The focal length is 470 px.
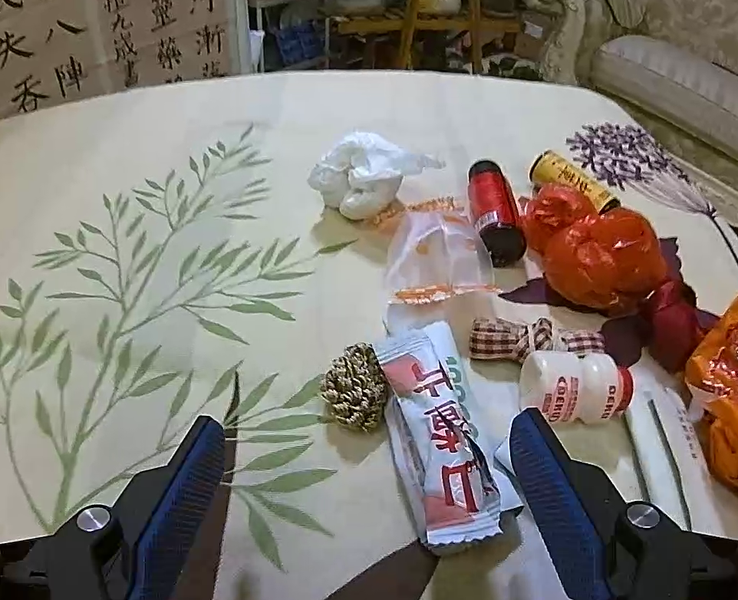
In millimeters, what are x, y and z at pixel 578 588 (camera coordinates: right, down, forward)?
(38, 52, 67)

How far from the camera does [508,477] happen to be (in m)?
0.138

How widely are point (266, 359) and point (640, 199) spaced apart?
0.803 feet

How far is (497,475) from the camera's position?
133 mm

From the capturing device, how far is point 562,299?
0.200 m

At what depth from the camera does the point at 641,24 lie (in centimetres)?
147.2

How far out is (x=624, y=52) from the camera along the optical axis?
3.947 feet

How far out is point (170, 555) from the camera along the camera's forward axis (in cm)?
7.4

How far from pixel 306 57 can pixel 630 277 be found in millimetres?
1407

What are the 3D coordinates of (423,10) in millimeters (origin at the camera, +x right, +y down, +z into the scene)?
(145, -762, 1066)

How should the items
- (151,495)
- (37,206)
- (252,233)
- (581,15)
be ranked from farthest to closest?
(581,15), (37,206), (252,233), (151,495)

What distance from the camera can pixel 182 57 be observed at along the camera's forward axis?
0.847 m

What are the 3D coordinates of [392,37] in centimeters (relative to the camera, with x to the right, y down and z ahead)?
(6.3, -70.2, 112.3)

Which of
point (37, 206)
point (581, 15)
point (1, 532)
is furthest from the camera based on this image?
point (581, 15)

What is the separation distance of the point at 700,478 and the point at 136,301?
0.241 meters

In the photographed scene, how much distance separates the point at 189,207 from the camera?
0.242 metres

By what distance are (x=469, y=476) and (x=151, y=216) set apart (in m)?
0.209

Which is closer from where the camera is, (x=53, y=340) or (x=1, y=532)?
(x=1, y=532)

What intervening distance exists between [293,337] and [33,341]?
0.122m

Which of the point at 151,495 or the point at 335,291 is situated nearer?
the point at 151,495

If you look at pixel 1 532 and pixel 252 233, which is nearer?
pixel 1 532

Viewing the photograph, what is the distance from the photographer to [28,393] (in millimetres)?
155

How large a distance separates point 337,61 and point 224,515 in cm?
152.5
